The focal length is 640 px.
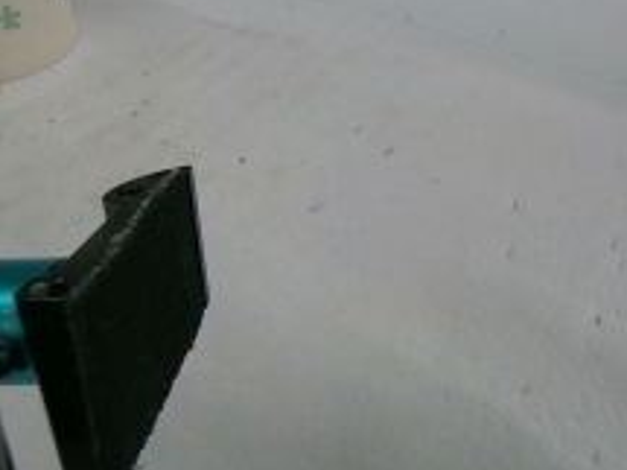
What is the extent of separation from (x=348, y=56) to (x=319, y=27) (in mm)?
26

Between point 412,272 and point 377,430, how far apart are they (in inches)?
1.71

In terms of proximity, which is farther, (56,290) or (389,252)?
(389,252)

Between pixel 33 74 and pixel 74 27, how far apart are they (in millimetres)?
26

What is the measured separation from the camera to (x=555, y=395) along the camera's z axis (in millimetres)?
132

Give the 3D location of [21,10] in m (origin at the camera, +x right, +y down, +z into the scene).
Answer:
(-0.096, -0.075, 0.222)

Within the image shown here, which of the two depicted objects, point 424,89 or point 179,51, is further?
point 179,51

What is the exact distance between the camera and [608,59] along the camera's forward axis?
0.223 metres

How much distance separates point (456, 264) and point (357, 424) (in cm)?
5.1

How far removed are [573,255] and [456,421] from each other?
58 millimetres

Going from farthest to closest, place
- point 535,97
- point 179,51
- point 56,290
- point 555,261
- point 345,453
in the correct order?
point 179,51 → point 535,97 → point 555,261 → point 345,453 → point 56,290

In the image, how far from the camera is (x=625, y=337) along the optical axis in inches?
5.52

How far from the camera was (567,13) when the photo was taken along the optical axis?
0.814 ft

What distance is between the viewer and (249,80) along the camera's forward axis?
225 millimetres

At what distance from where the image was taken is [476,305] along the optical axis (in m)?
0.150

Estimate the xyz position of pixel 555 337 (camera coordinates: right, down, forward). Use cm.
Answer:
(5.6, 2.4, 14.2)

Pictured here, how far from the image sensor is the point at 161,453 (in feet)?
0.428

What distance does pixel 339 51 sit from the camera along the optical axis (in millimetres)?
236

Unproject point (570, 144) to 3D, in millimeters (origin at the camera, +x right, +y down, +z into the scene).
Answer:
(80, -28, 190)

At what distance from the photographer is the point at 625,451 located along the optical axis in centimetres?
12.2

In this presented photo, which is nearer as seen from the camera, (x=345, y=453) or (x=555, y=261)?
(x=345, y=453)

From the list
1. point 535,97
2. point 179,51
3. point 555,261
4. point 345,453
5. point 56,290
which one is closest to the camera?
point 56,290

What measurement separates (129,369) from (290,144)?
4.81 inches
